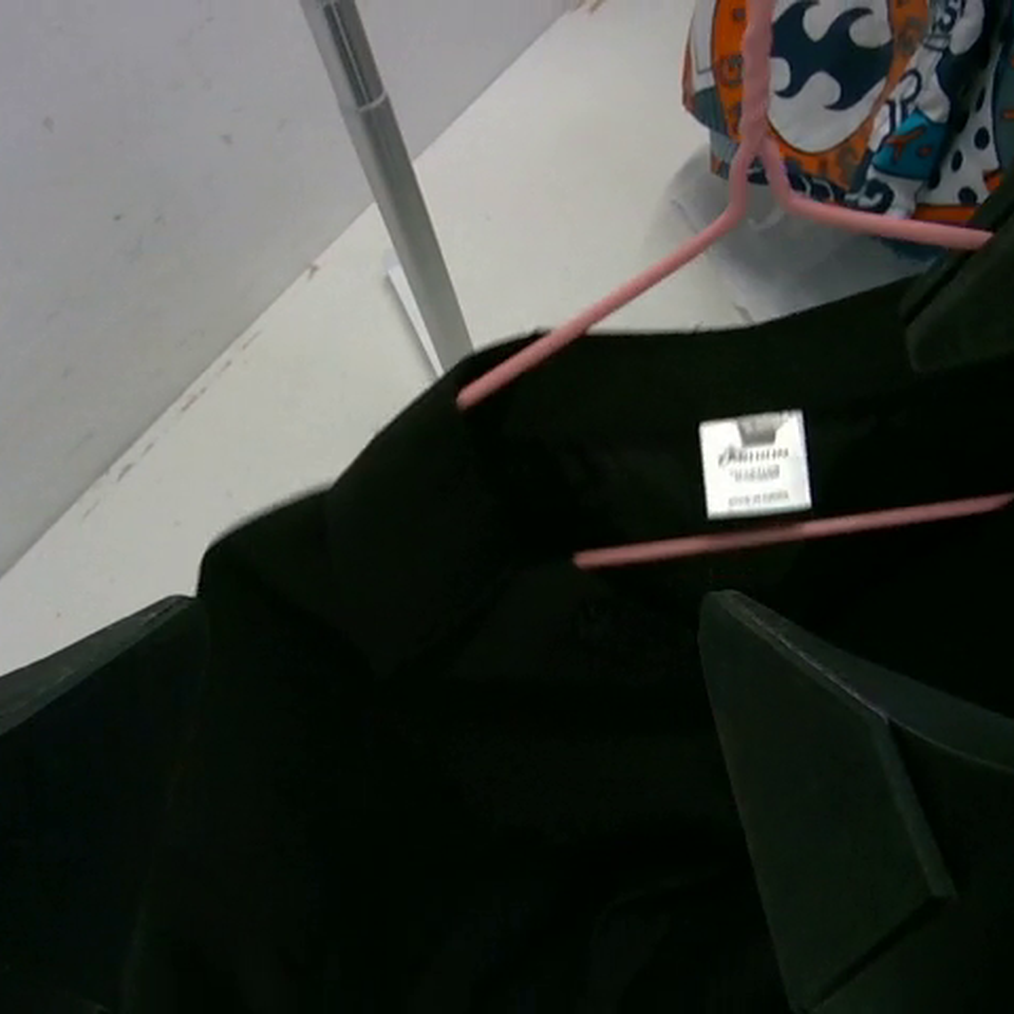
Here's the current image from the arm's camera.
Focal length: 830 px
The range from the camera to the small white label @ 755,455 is 0.26 metres.
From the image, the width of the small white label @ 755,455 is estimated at 0.03 metres.
